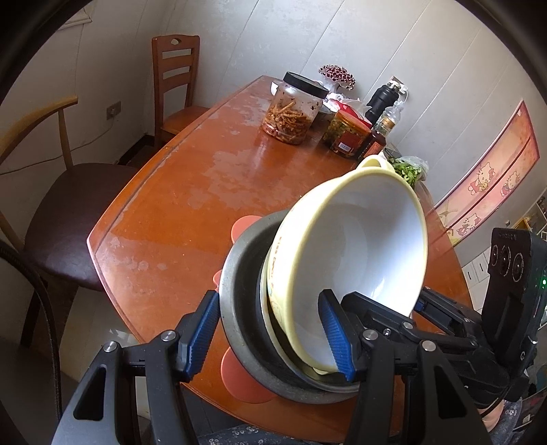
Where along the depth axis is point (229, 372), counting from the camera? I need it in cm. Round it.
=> 11 cm
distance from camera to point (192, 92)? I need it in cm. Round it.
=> 95 cm
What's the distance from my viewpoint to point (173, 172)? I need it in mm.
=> 238 mm
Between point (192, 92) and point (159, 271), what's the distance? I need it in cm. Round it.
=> 125 cm
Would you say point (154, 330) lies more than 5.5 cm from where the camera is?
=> yes
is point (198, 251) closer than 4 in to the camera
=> no
